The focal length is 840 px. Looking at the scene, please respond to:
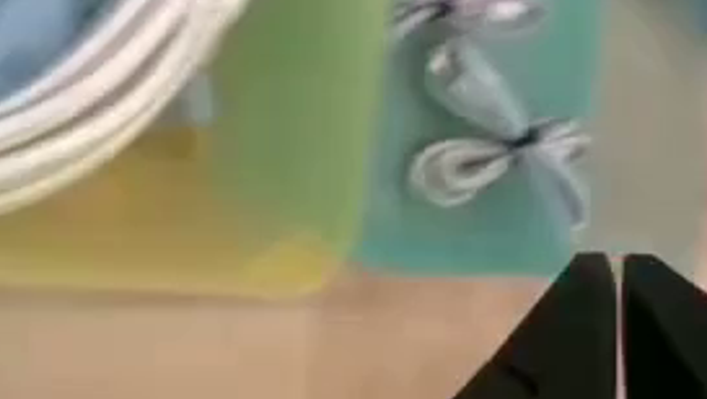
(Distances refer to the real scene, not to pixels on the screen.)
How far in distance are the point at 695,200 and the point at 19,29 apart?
516mm

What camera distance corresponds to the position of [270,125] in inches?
9.10

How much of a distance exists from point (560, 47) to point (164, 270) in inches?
9.76

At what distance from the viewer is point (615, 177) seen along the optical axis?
0.478 metres

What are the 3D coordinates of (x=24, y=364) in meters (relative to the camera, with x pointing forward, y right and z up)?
(0.227, -0.077, -0.039)

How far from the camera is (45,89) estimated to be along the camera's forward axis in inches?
6.97

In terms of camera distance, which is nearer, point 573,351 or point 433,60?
point 573,351

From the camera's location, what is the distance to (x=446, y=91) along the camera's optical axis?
32.9cm

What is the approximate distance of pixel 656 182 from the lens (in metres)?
0.527

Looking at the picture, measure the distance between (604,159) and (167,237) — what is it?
288mm

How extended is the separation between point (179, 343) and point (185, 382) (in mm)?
12

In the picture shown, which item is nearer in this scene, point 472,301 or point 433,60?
point 433,60

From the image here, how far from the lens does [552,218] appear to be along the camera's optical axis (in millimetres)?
413

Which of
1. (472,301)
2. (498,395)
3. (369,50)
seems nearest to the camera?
(498,395)

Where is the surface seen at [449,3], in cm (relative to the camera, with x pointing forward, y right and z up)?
(31.5, 3.7, 7.4)

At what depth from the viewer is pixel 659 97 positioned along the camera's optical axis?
1.722ft

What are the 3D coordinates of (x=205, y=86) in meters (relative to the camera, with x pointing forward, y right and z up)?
(0.244, -0.039, 0.032)

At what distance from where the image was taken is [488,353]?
38.4 centimetres

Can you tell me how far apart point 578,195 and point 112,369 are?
0.212 metres

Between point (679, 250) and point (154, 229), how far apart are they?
420mm

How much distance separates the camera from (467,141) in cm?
34.2

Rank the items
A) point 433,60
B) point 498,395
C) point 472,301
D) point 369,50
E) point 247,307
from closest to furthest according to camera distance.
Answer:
point 498,395 < point 369,50 < point 247,307 < point 433,60 < point 472,301
